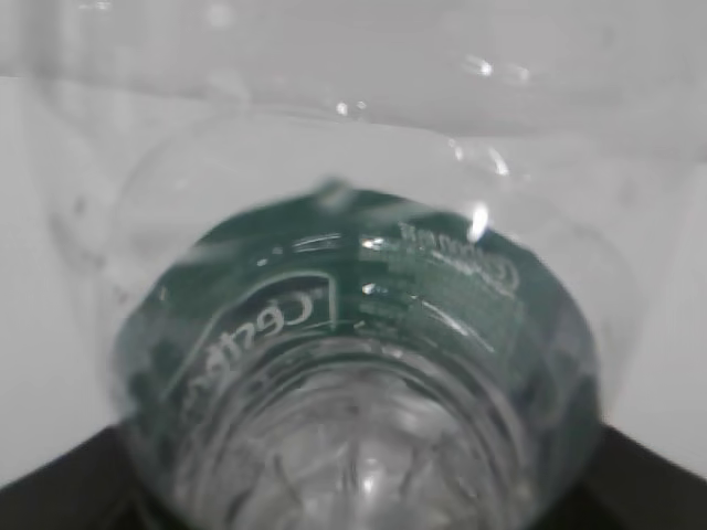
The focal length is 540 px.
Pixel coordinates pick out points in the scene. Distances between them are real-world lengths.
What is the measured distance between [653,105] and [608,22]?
5.5 centimetres

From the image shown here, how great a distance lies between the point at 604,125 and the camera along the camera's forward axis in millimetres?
327

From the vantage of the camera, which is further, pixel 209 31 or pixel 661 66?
pixel 209 31

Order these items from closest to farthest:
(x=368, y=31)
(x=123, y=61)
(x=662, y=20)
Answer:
(x=662, y=20) < (x=368, y=31) < (x=123, y=61)

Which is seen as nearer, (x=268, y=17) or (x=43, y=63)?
(x=268, y=17)

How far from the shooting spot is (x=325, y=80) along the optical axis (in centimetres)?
36.6

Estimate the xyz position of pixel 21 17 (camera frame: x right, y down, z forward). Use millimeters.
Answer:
(-260, -177, 424)

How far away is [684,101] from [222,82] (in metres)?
0.295

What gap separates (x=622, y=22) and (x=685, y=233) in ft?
0.439

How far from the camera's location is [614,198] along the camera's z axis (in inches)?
10.43

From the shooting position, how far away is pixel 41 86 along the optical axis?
15.97 inches

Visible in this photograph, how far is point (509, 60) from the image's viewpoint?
32.8 centimetres

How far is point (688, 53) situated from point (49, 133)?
369 millimetres

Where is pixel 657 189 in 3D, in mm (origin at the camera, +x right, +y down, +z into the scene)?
(150, -28, 271)

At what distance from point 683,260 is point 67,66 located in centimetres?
44.0

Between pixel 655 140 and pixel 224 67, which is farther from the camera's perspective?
pixel 224 67

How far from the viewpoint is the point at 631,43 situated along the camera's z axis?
0.303 metres

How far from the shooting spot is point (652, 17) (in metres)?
0.293

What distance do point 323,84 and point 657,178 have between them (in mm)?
211

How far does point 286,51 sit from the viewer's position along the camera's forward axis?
0.367 m

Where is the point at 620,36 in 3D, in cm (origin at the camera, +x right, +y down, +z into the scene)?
(14.7, -11.6, 30.4)

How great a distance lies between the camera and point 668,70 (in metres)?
0.304

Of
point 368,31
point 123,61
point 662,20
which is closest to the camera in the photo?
point 662,20
